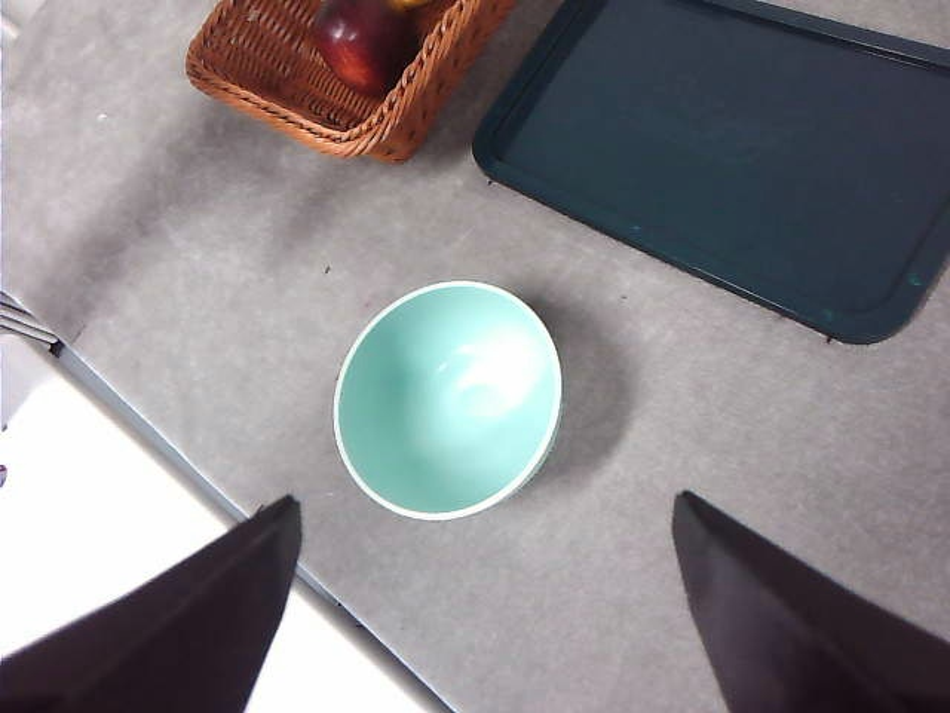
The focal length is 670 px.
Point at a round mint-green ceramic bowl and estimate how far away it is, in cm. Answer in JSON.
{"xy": [447, 404], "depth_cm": 38.4}
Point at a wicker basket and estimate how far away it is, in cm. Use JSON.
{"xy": [256, 58], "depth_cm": 48.2}
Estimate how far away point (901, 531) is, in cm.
29.5
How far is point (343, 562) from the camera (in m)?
0.376
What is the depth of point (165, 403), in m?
0.451
